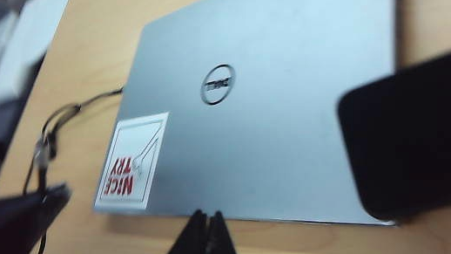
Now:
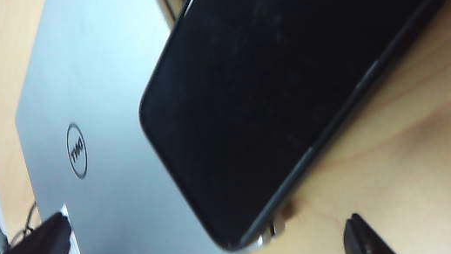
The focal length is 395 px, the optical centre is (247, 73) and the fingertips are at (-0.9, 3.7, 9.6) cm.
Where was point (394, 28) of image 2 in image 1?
out of view
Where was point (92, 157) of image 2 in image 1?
[235, 97]
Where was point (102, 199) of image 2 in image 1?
[224, 129]
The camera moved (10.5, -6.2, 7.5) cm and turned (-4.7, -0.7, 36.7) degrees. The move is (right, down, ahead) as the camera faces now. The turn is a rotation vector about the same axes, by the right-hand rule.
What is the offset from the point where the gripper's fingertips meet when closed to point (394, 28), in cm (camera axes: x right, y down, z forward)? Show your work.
In image 1: out of view, so can't triangulate
Depth ~ 11.2 cm
Right of the camera = (x - centre x) * depth / focal length = (394 - 247) * 11.2 / 395 = 4.2 cm
Down from the camera = (y - centre y) * depth / focal length = (28 - 73) * 11.2 / 395 = -1.3 cm
From the fingertips = (right, down, depth) - fingertips = (4.2, -1.3, 11.2) - (-0.9, 3.7, 9.6) = (5.1, -5.0, 1.6) cm
Would the fingertips close on that exact spot? no
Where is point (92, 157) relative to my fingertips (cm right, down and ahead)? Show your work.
In image 1: (235, 97)
Lens distortion: small
Without the rotation = (235, 97) rotated by (4.7, 0.7, -36.7) degrees = (246, 68)
Disparity in x = 246 - 92 = 154 px
Pixels from centre = 246 - 247 = -1 px
Depth = (focal length * move right - pixels from centre * move ahead) / disparity = (395 * 10.5 - (-1) * 7.5) / 154 = (4147.5 - (-7.5)) / 154 = 4155 / 154 = 27.0 cm
Right of the camera = (x - centre x) * depth / focal length = (92 - 247) * 27.0 / 395 = -10.6 cm
Down from the camera = (y - centre y) * depth / focal length = (157 - 73) * 27.0 / 395 = 5.7 cm
From the fingertips = (right, down, depth) - fingertips = (-10.6, 5.7, 27.0) - (-0.9, 3.7, 9.6) = (-9.7, 2.0, 17.4) cm
Would the fingertips close on that exact spot? no
